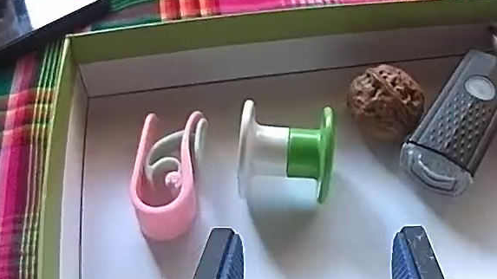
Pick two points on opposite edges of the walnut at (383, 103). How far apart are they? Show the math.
Actual size ≈ 2.8 cm
Edges: (360, 127), (411, 76)
Size in pixels = √((411 − 360)² + (127 − 76)²) = 72 px
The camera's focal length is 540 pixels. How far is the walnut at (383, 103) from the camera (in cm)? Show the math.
Depth = focal length × actual size ÷ size in pixels = 540 × 2.8 ÷ 72 = 21.0 cm
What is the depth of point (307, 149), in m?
0.178
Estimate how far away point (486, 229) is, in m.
0.189
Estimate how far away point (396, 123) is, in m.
0.201
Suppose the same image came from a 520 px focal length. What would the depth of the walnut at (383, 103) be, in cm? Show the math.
Depth = focal length × actual size ÷ size in pixels = 520 × 2.8 ÷ 72 = 20.2 cm
